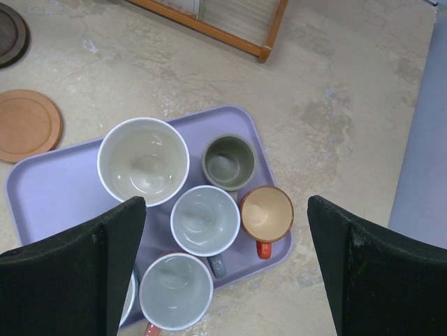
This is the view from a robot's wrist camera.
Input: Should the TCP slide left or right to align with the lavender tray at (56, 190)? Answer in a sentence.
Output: To bring the tool in line with the lavender tray at (56, 190), nudge it left.
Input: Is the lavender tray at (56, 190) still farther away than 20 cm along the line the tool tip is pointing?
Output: no
